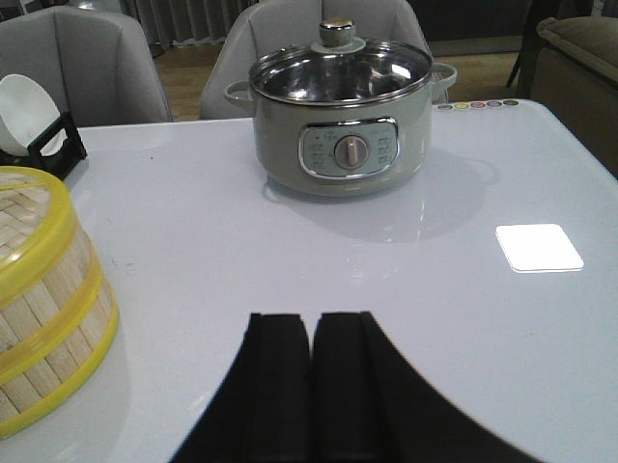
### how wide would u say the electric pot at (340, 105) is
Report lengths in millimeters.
249

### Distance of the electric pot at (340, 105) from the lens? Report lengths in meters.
0.530

